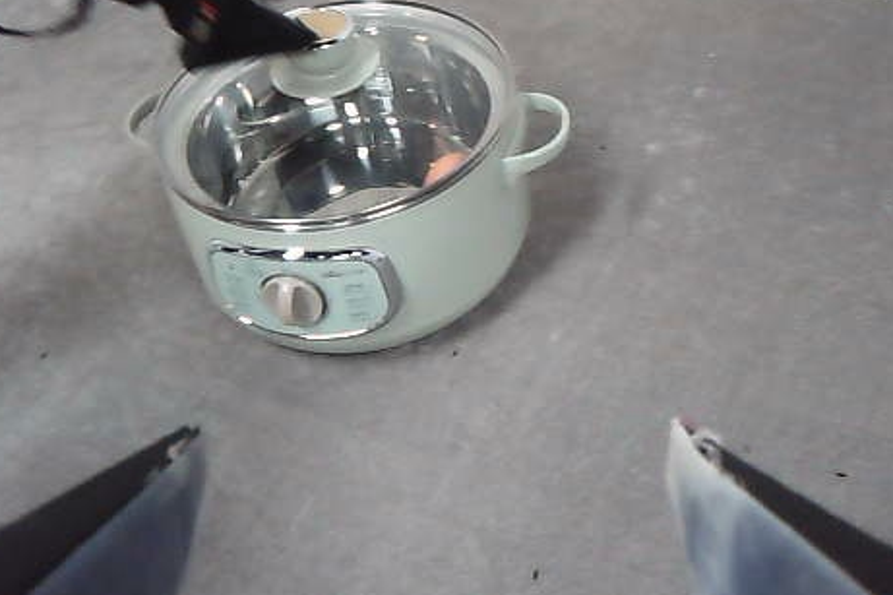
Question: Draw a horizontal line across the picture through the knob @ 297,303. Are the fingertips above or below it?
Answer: below

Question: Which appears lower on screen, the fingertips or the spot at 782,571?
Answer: the spot at 782,571

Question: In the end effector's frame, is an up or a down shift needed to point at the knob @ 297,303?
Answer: down

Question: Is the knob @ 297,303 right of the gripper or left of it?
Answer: left

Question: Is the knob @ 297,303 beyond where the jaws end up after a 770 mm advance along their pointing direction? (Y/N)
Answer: N

